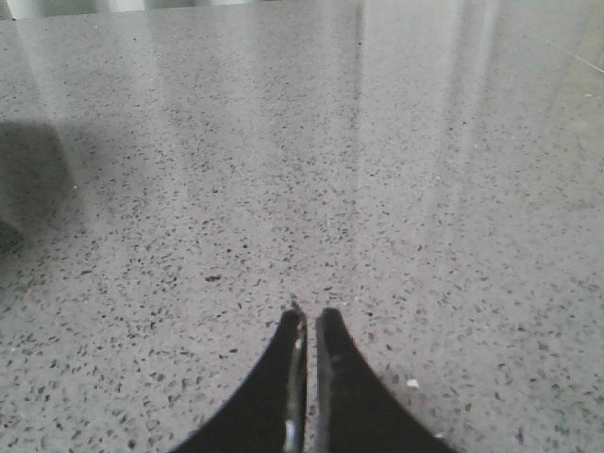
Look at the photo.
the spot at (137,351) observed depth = 16.2 cm
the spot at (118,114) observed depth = 32.5 cm
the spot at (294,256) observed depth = 19.9 cm
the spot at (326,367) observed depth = 8.6 cm
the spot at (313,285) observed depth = 18.5 cm
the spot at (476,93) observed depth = 33.3 cm
